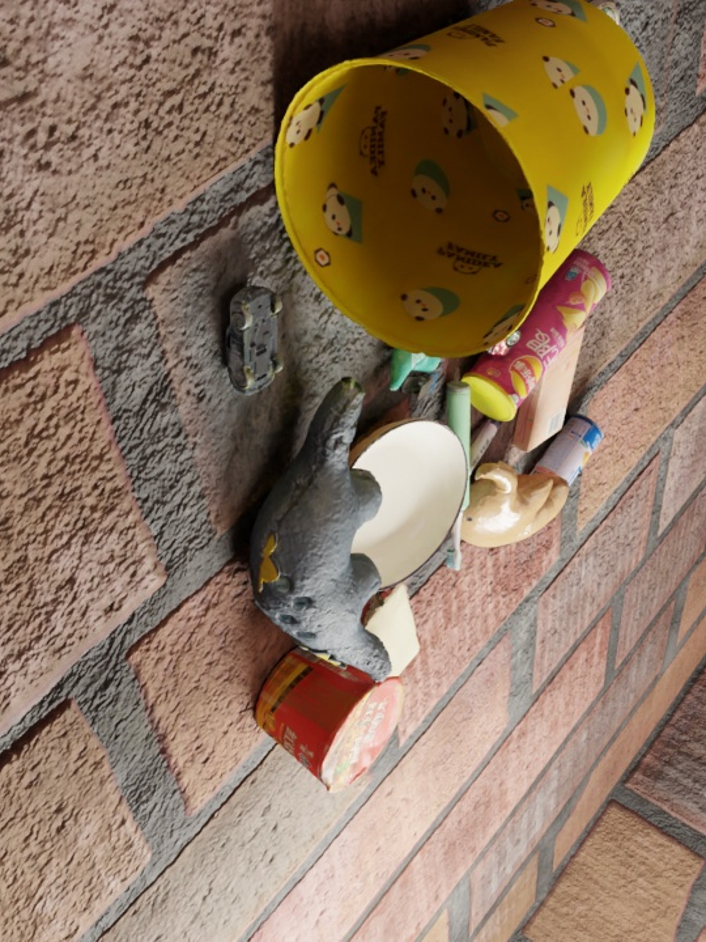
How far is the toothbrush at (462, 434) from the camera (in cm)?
133.4
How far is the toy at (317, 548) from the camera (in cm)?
111.1
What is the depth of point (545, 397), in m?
1.487
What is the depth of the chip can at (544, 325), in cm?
134.8
